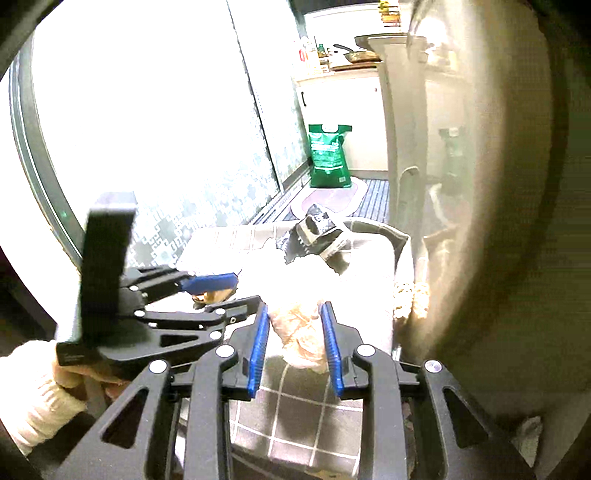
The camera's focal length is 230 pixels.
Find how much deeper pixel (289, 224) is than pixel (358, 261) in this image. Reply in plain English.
Roughly 2.0 inches farther from the camera.

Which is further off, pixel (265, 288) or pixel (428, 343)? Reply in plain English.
Pixel (265, 288) lies farther out.

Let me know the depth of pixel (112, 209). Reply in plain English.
3.1 inches or so.

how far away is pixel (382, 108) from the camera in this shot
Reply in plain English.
That's 41.4 inches.

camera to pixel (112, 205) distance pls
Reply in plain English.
Estimated at 3.1 inches.

